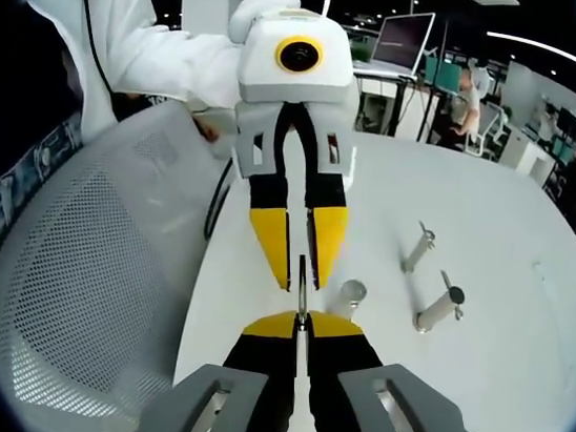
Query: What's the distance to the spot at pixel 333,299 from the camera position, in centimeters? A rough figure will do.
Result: Looks like 21 centimeters.
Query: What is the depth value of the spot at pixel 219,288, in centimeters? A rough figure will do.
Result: 22 centimeters, roughly.
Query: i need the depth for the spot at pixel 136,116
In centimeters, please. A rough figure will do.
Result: 20 centimeters or so.
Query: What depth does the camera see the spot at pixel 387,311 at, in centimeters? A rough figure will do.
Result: Somewhere near 20 centimeters.
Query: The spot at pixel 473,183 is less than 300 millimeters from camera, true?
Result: Nope.
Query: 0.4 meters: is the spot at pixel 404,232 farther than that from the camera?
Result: Nope.
